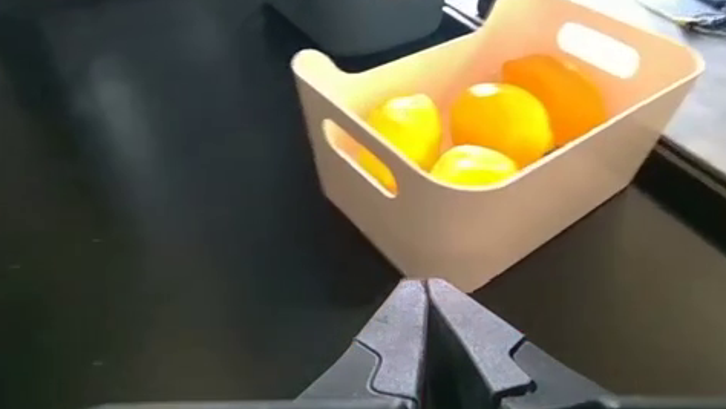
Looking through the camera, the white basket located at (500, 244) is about 230 mm away.
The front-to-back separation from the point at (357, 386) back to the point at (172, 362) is 165 mm.
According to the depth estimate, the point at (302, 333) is 235 mm from the camera.
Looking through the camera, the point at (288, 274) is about 260 mm away.
